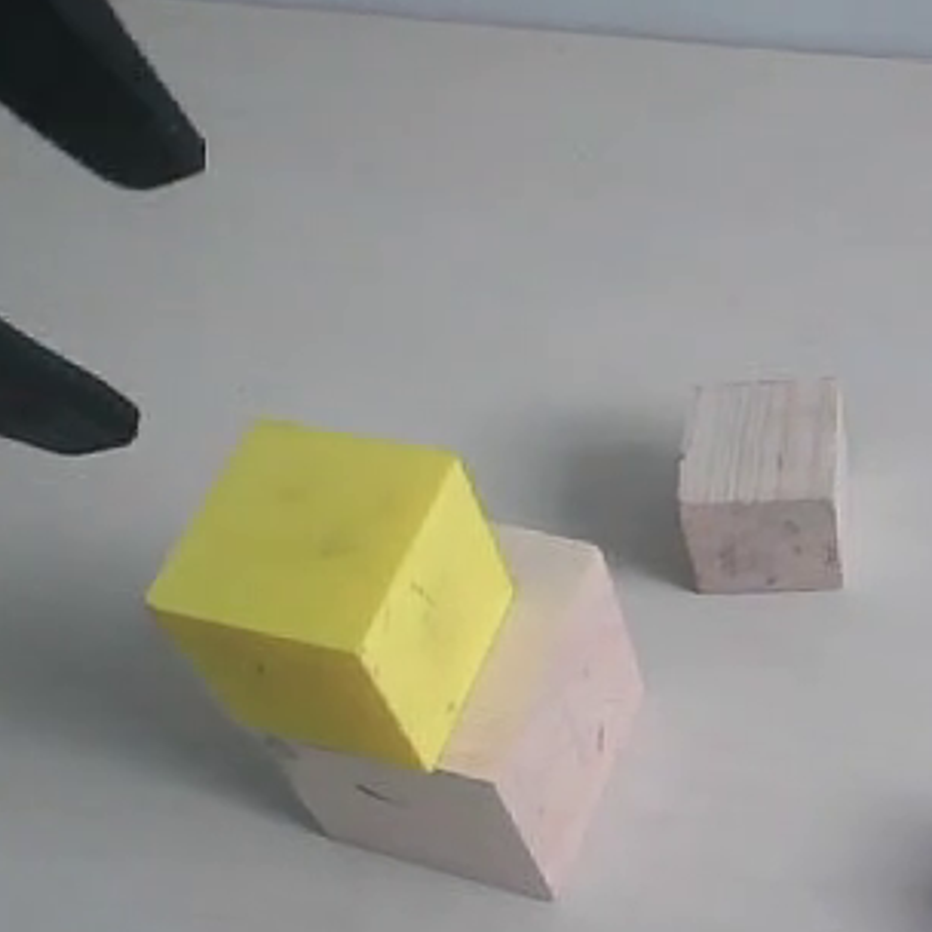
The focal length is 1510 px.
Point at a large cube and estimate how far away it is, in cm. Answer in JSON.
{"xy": [501, 817], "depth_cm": 41.2}
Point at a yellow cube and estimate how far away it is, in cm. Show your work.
Pixel: (329, 590)
Endpoints: (193, 518), (485, 652)
Apparent size = √((485 - 193)² + (652 - 518)²) = 321 px
Real size ≈ 8.2 cm
Depth = focal length × real size / apparent size = 1510 × 8.2 / 321 = 38.6 cm
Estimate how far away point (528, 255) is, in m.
0.62
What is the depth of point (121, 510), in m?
0.58
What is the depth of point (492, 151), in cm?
65.6
